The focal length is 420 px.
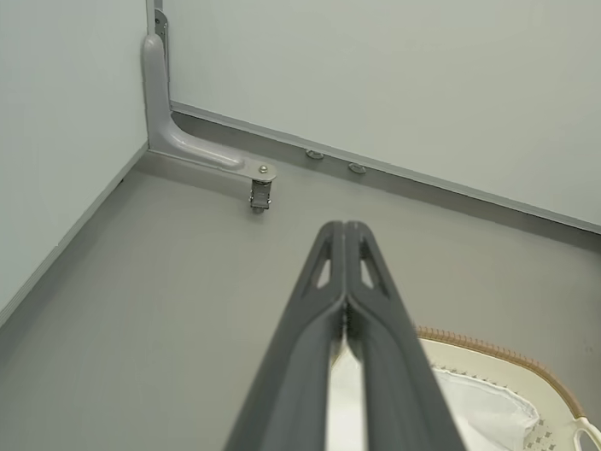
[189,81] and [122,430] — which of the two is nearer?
[122,430]

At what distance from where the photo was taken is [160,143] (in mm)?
674

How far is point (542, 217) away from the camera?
2.624 ft

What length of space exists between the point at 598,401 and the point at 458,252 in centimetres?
31.8

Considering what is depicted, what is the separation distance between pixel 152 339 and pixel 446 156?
57.1cm

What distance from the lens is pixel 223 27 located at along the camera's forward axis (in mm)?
663

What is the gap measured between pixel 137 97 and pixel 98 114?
94mm

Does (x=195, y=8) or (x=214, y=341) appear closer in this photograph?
(x=214, y=341)

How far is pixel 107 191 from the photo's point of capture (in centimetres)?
60.6

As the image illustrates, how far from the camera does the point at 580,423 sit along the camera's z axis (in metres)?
0.409

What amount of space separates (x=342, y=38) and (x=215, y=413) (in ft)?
1.834

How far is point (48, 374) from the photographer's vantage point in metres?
0.503

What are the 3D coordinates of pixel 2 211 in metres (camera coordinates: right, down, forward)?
(-0.280, -0.014, 0.408)

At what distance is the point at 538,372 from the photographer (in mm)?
445

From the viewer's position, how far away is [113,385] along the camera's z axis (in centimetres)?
50.6

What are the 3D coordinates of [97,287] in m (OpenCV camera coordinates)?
(-0.275, 0.084, 0.590)

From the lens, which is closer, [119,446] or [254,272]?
[119,446]

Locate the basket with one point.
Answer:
(600, 448)
